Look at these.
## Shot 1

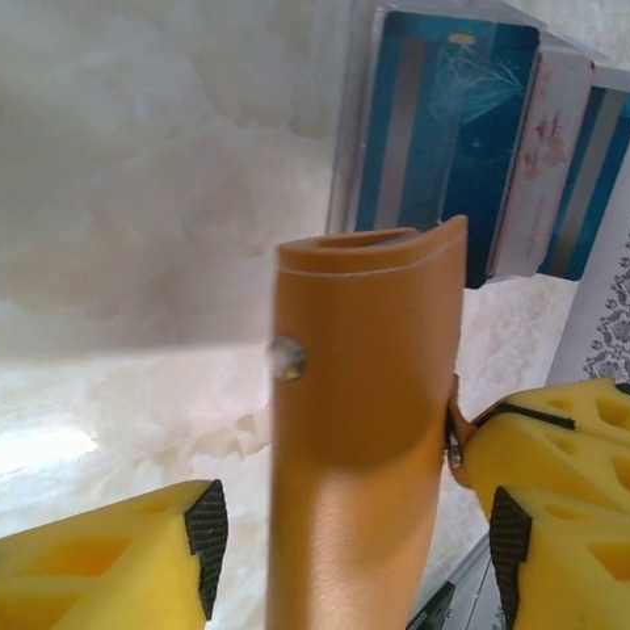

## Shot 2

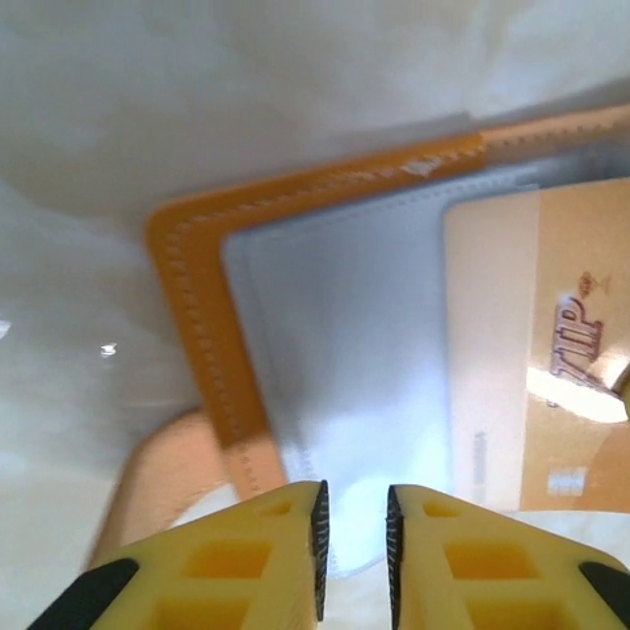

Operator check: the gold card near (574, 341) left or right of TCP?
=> Right
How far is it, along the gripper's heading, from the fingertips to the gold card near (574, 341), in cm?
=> Approx. 2.4 cm
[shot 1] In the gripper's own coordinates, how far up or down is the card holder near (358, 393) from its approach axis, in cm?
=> Up 0.7 cm
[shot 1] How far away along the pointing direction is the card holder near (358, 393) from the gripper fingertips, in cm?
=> Approx. 2.6 cm
